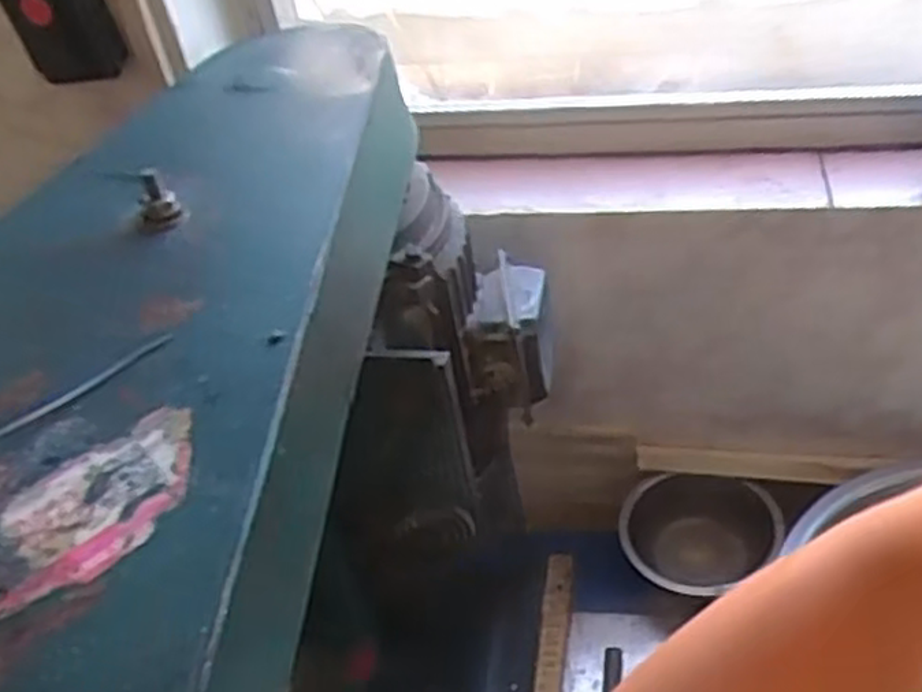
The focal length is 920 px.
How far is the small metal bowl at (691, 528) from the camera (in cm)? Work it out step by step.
Opposite edges: (618, 535), (784, 535)
Real size ≈ 19.4 cm
Apparent size = 784 - 618 = 166 px
Distance = focal length · real size / apparent size = 920 · 19.4 / 166 = 107.5 cm
